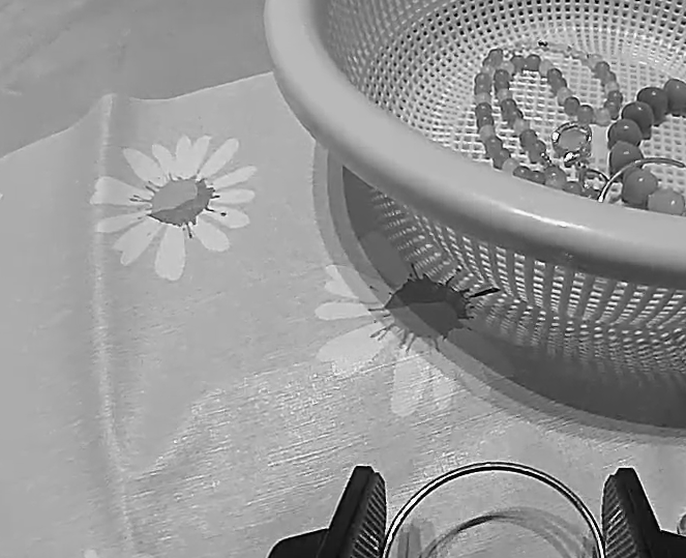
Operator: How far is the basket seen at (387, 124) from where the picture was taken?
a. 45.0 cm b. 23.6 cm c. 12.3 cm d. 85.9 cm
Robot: c
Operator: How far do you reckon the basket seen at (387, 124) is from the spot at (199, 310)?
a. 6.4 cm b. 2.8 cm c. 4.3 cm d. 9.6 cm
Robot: d
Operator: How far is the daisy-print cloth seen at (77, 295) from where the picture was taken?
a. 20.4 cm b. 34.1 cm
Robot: a
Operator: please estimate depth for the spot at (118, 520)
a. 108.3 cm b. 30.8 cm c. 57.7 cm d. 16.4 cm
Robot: d
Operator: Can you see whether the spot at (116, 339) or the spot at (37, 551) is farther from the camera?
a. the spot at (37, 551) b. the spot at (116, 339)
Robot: b
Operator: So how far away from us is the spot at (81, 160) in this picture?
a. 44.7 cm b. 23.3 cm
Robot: b
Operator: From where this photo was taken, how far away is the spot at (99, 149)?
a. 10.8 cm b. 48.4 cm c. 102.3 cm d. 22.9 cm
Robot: d
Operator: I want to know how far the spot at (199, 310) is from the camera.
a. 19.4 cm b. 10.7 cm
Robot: a
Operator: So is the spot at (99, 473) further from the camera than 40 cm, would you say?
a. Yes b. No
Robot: b
